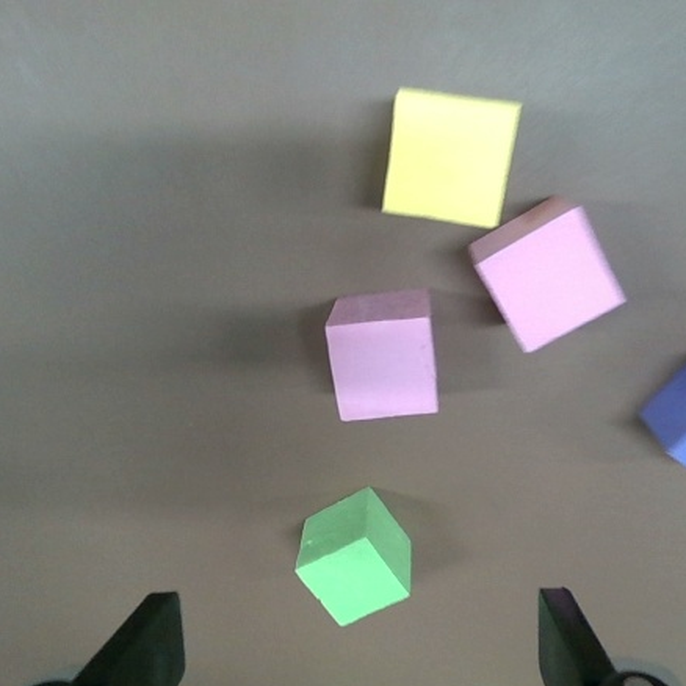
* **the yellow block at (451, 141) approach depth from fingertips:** 15.9 centimetres
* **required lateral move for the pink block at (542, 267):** right
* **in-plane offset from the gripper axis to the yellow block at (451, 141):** right: 3.7 centimetres, up: 16.1 centimetres
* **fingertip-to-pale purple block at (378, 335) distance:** 20.4 centimetres
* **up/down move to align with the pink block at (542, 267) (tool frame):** up: 10.0 centimetres
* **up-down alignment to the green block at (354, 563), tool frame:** down: 9.6 centimetres
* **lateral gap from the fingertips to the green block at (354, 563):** left: 1.9 centimetres
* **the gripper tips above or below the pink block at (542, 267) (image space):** below
